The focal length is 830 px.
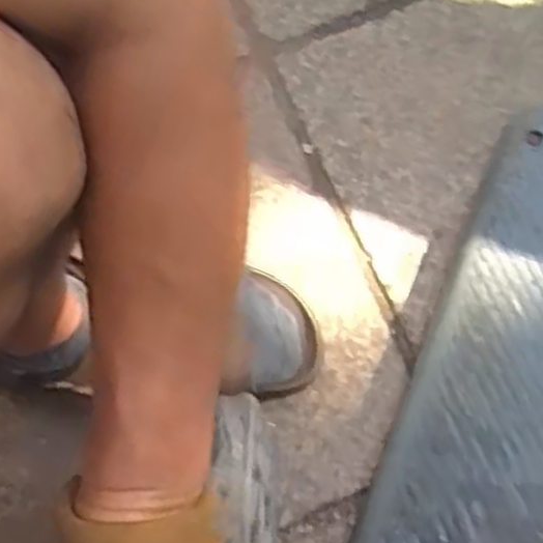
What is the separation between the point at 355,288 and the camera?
69.5 centimetres

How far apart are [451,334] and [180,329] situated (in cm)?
32.0

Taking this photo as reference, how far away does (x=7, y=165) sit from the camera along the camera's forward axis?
0.860 feet

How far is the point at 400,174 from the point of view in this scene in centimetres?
72.7

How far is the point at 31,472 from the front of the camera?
2.232 feet

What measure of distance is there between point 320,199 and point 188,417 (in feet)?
1.20

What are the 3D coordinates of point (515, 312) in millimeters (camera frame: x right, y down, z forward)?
(193, 32, 634)

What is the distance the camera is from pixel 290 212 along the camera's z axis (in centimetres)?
73.0

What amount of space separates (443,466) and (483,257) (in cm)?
16.9

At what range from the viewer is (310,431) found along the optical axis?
0.66 meters

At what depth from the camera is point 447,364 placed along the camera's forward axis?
62.3 centimetres

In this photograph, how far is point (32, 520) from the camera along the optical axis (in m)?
0.64

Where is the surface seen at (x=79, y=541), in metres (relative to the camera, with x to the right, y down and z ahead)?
(-0.086, 0.124, 0.404)

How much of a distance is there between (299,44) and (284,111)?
8.2cm

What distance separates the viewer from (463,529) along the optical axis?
1.909 feet

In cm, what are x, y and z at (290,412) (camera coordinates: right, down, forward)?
(1.7, 11.1, 66.1)
